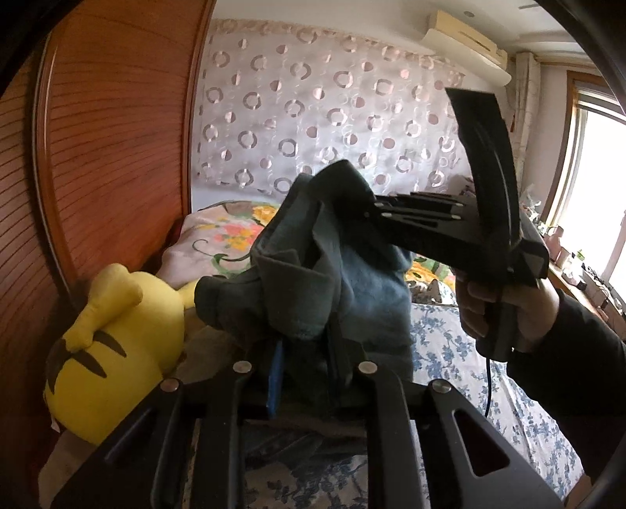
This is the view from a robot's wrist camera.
[request] checking depth order, pixel x=369, y=107 or pixel x=231, y=241 nearer the camera? Tell me briefly.
[reply] Comparing pixel x=369, y=107 with pixel x=231, y=241, the nearer to the camera is pixel x=231, y=241.
[request] what depth is pixel x=312, y=161 at
Tell me briefly.
[reply] In camera coordinates, pixel x=312, y=161 has a depth of 1.81 m.
[request] Tell me the distance from the viewpoint to pixel x=421, y=302. Tell me briefly.
[reply] The range from the camera to pixel x=421, y=302 is 0.79 m.
[request] Estimate how far from the lens pixel x=210, y=147 is. Tell me briefly.
[reply] Pixel x=210, y=147 has a depth from the camera of 1.71 m.
[request] At what distance from the camera does pixel x=375, y=102 appear? Tell me briefly.
[reply] The estimated depth of pixel x=375, y=102 from the camera is 1.53 m.
[request] depth of pixel x=459, y=180
Tell me briefly.
[reply] From the viewpoint of this photo, pixel x=459, y=180 is 1.82 m away.
